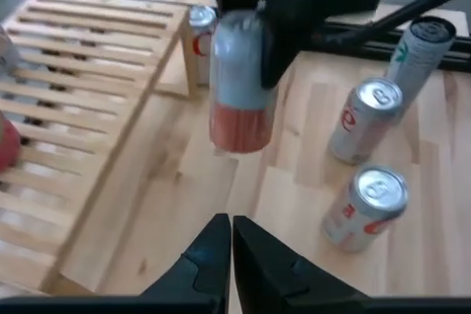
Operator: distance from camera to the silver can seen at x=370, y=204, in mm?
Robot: approx. 334 mm
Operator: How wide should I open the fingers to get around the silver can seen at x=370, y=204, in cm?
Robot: approx. 6.1 cm
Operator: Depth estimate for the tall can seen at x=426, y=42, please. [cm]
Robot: approx. 40.7 cm
